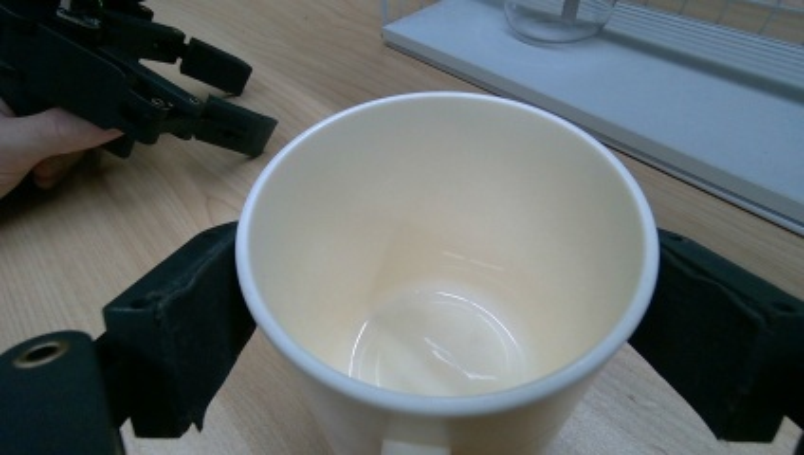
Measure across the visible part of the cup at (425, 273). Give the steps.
True span ≈ 7.1 cm
Edge pixels: (239, 273), (655, 273)
Span in pixels = 655 − 239 = 416 px
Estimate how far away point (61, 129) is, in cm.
18.7
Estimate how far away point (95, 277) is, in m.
0.190
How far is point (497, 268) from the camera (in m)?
0.134
